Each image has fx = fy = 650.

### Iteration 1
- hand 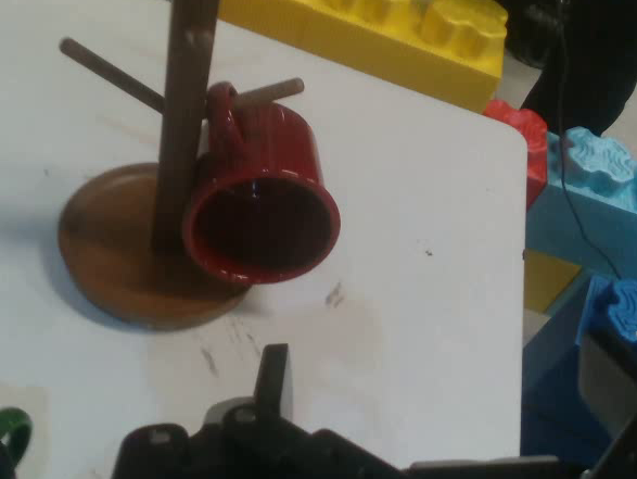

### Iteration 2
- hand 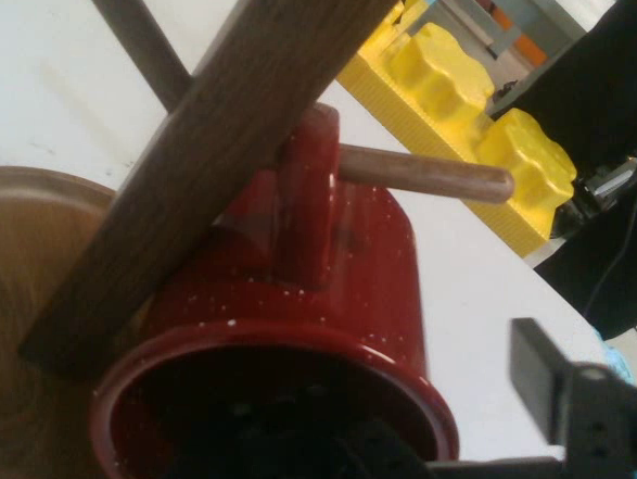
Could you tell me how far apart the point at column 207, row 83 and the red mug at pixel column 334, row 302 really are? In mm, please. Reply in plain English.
Straight-line distance, the point at column 207, row 83 to the red mug at pixel column 334, row 302: 56 mm.
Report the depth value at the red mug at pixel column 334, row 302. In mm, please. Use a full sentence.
Measured from the camera, the red mug at pixel column 334, row 302 is 151 mm away.
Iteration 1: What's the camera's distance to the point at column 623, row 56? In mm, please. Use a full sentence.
The photo places the point at column 623, row 56 at a depth of 1040 mm.
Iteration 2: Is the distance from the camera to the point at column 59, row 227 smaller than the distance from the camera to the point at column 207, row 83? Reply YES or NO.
NO
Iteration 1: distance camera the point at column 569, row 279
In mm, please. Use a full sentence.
Relative to the camera, the point at column 569, row 279 sits at a depth of 1242 mm.
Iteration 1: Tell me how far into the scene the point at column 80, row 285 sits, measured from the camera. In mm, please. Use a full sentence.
The estimated depth of the point at column 80, row 285 from the camera is 436 mm.
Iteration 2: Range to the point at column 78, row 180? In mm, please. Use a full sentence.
Seen from the camera, the point at column 78, row 180 lies at a depth of 271 mm.
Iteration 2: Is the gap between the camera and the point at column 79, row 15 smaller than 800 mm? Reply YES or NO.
YES
